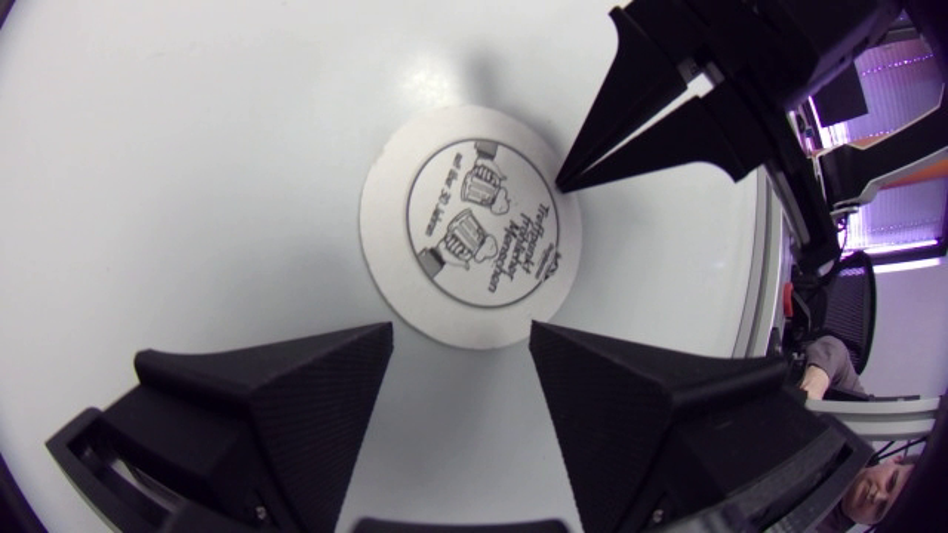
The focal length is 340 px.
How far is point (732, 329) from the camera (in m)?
0.236
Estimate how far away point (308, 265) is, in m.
0.108
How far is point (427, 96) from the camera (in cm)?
13.2
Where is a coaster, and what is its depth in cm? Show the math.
Location: (468, 222)
Edge pixels: (470, 107), (470, 347)
Span in the image = 347 − 107 = 240 px
True span ≈ 10.1 cm
Depth = focal length × true span / span in the image = 340 × 10.1 / 240 = 14.3 cm
